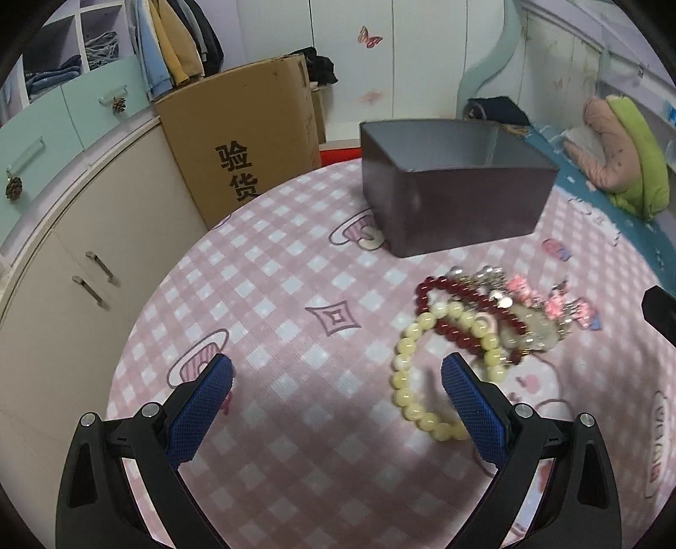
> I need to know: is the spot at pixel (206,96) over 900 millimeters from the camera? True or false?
False
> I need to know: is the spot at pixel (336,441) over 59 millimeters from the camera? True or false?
True
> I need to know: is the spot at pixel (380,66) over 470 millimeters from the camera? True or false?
True
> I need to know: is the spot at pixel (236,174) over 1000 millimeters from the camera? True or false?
False
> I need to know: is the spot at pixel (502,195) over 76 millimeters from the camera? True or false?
True
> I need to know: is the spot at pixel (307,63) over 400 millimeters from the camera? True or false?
True
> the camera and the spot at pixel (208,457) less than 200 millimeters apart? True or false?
True
